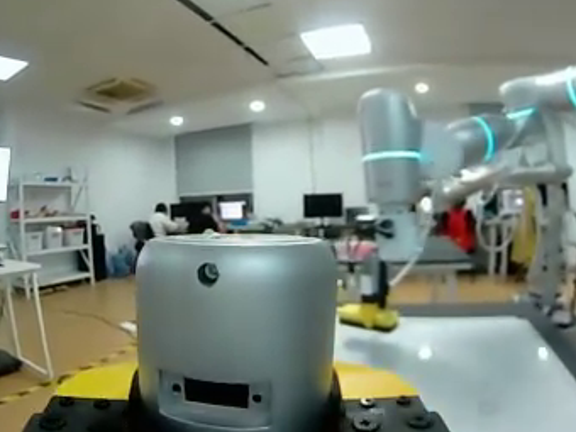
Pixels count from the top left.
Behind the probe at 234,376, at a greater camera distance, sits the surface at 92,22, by 2.29 metres.
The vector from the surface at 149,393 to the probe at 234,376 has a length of 0.02 metres.
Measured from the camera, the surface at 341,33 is 3.05 metres away.
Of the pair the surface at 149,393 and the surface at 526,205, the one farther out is the surface at 526,205.
